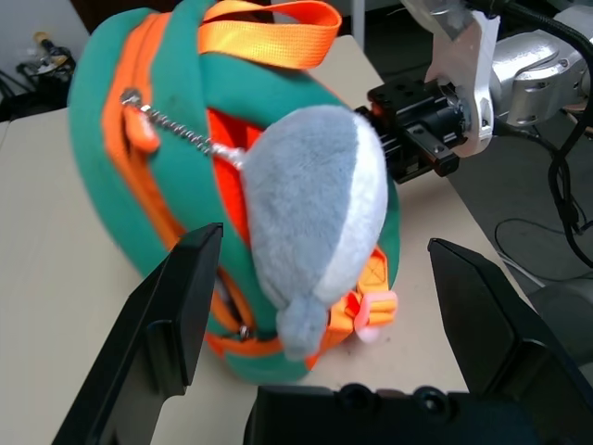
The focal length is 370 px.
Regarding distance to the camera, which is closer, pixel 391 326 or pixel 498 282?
pixel 498 282

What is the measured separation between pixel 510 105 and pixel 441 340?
0.190 m

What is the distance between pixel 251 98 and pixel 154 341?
0.129 metres

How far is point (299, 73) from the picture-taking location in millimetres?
192

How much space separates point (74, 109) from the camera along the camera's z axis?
6.46 inches

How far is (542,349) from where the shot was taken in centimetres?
7.5

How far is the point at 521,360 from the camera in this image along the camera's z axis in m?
0.078

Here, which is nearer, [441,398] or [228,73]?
[441,398]

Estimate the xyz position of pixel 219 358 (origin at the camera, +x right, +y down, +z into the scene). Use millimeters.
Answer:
(-68, 118, 322)

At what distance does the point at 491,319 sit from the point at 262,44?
15.5 centimetres

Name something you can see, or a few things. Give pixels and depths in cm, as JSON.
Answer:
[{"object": "backpack", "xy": [112, 139], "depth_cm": 15.8}]

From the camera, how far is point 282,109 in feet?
0.591

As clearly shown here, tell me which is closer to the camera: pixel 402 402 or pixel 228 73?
pixel 402 402

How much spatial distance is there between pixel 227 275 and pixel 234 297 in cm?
1.8

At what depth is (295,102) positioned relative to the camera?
7.24 inches

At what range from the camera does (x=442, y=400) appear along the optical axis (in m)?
0.061

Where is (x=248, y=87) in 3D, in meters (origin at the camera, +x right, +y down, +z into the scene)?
(-0.023, -0.065, 0.174)

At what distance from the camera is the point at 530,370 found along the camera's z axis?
78 mm
